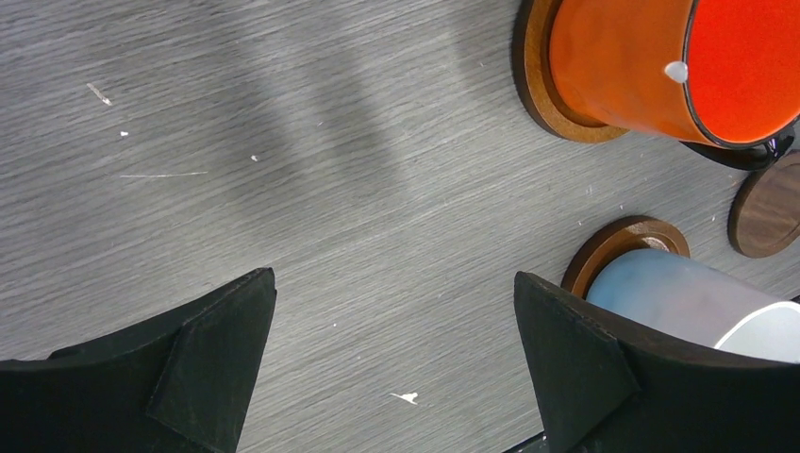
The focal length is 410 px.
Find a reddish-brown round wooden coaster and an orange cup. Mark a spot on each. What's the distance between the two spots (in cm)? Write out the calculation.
Reddish-brown round wooden coaster: at (637, 231), depth ≈ 27.9 cm
Orange cup: at (625, 42), depth ≈ 16.3 cm
Difference across the image ≈ 10.6 cm
Depth difference = 27.9 - 16.3 = 11.6 cm
Straight-line distance = sqrt(difference across the image^2 + depth difference^2) = sqrt(10.6^2 + 11.6^2) = 15.7 cm
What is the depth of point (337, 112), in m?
0.206
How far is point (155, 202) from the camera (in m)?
0.195
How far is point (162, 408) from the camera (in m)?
0.079
